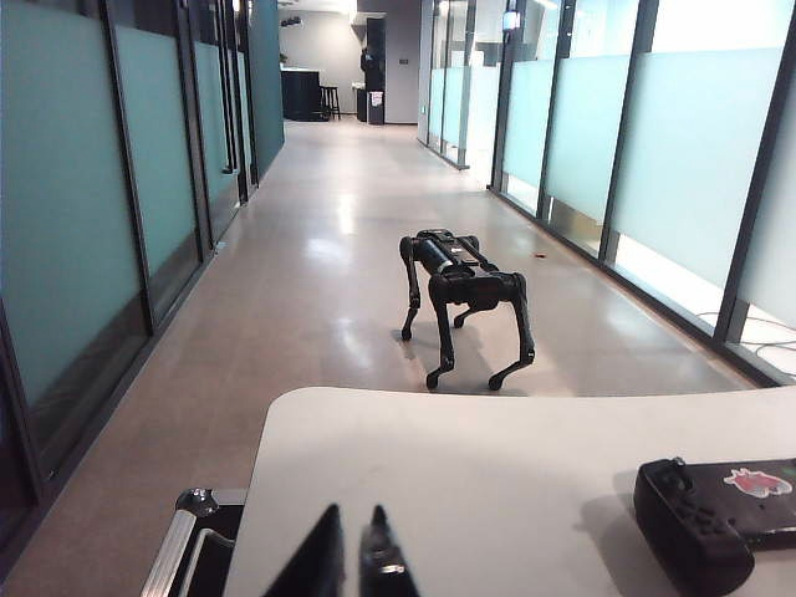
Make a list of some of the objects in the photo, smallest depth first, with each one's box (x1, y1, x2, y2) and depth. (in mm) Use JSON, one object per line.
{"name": "black game controller", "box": [634, 459, 796, 597], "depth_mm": 395}
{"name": "black robot dog", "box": [399, 229, 535, 391], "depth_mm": 1826}
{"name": "black counter", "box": [281, 70, 325, 121], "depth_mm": 6733}
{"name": "black bar stool", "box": [321, 86, 342, 119], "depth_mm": 6806}
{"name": "black trash bin", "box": [368, 91, 384, 124], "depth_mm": 6843}

